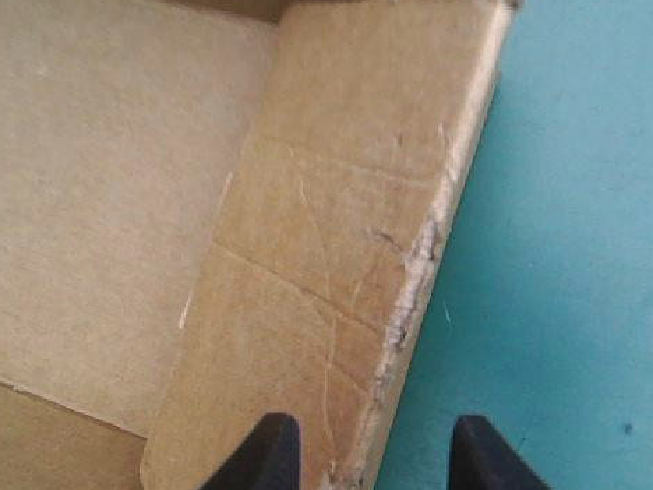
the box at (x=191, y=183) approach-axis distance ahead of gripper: 174 mm
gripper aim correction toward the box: 72 mm left, 12 mm up
